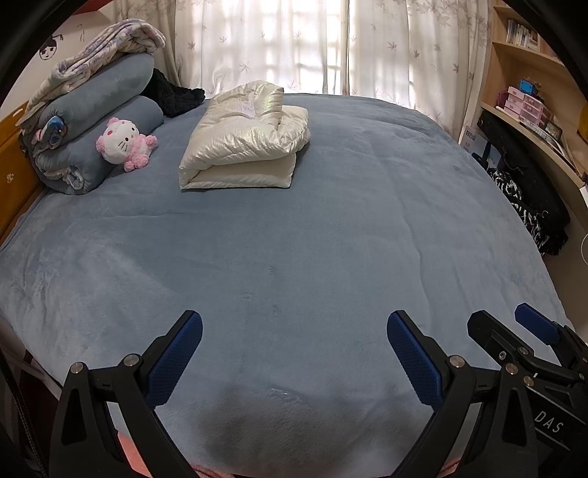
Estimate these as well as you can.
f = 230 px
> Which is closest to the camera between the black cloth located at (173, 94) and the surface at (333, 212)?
The surface at (333, 212) is in front.
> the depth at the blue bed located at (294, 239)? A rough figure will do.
Close to 404 mm.
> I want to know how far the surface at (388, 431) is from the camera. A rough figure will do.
190 mm or so.
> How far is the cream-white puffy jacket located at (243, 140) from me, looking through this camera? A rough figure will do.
Maybe 430 mm.
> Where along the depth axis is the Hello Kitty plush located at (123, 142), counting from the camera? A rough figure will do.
Depth: 537 mm.
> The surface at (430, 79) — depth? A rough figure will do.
The camera is 926 mm from the surface at (430, 79).
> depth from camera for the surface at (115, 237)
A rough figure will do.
406 mm, roughly.
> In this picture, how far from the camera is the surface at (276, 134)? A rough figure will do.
The camera is 451 mm from the surface at (276, 134).
